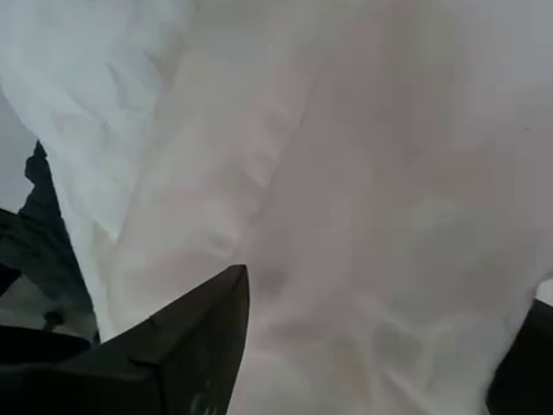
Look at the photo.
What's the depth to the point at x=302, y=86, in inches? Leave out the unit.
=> 4.9
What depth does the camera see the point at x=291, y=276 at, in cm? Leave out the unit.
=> 12.1
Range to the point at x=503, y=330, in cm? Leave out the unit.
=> 7.8
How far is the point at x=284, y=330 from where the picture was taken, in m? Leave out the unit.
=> 0.119
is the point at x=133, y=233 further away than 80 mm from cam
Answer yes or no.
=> Yes
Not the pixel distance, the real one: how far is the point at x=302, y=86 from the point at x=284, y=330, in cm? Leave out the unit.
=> 7.1
